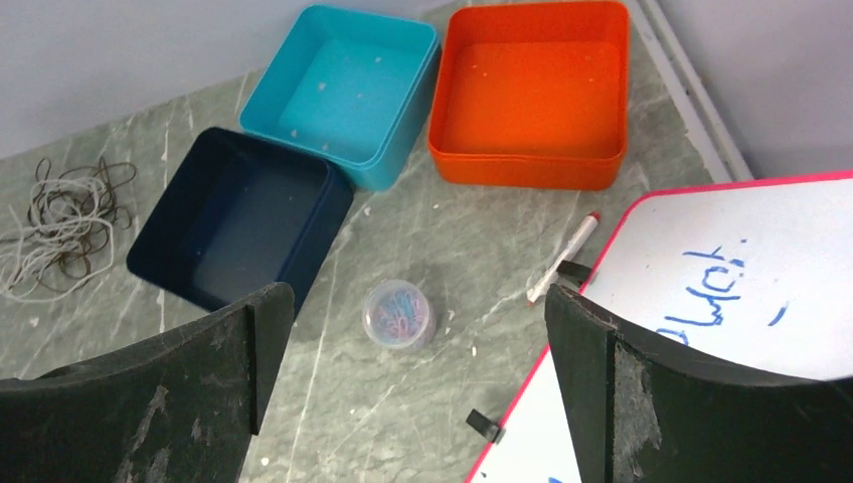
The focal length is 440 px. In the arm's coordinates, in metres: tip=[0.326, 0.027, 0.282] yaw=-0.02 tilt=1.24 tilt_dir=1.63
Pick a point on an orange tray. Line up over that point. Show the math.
Orange tray: at (528, 123)
Spot straight below the gripper: (491, 362)
Error right in the image ≈ 0.050 m
Error up in the image ≈ 0.247 m
Image right, in the arm's axes = (cos(yaw), sin(yaw)) = (cos(-0.02), sin(-0.02)) = (1.000, -0.020)
Image up, in the arm's axes = (-sin(yaw), cos(yaw)) = (0.020, 1.000)
Move = error right · image right + error up · image up = 0.050 · (1.000, -0.020) + 0.247 · (0.020, 1.000) = (0.055, 0.246) m
Target = tip + move = (0.326, 0.027) + (0.055, 0.246) = (0.381, 0.273) m
Distance to move = √(0.055² + 0.246²) = 0.252 m
Lined up before moving (within 0.02 m)? 0.252 ≥ 0.02, so no
